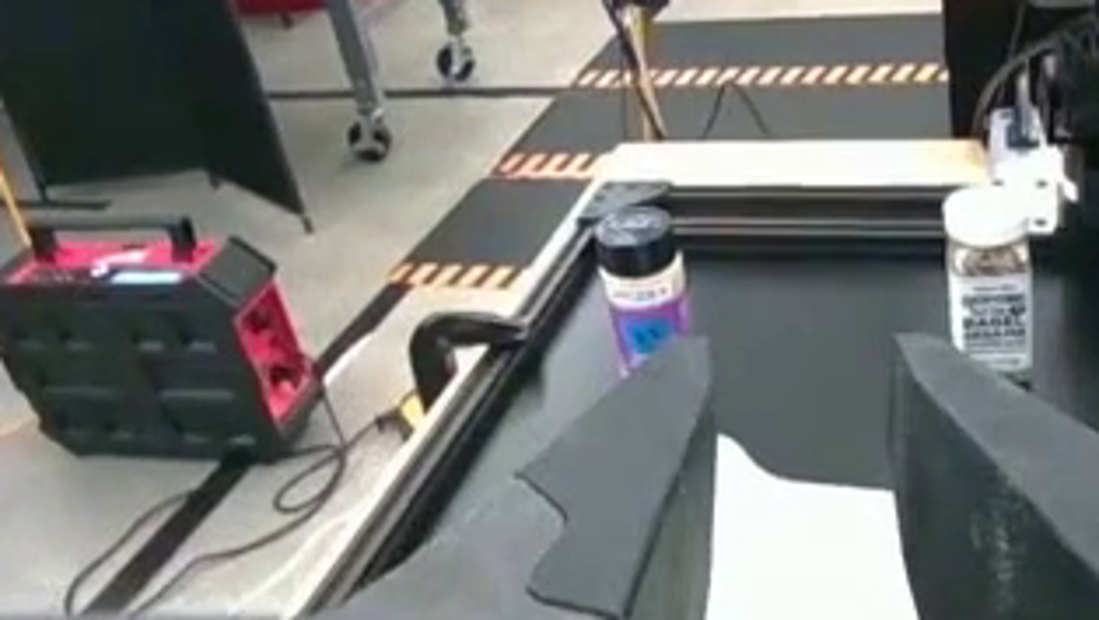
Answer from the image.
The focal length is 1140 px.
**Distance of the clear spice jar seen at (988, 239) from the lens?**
approx. 60.8 cm

